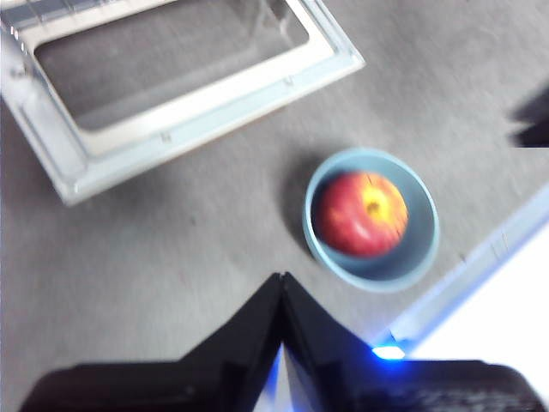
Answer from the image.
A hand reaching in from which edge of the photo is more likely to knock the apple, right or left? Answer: right
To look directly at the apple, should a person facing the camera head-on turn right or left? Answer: left
